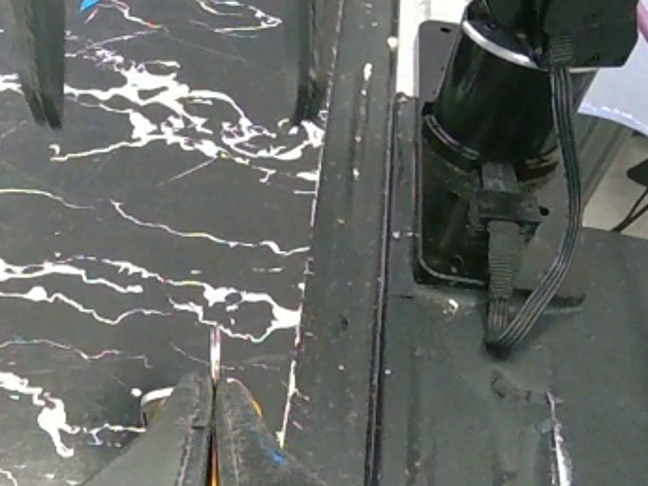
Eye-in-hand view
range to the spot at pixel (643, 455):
27 cm
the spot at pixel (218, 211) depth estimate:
32 cm
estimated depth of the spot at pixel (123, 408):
25 cm
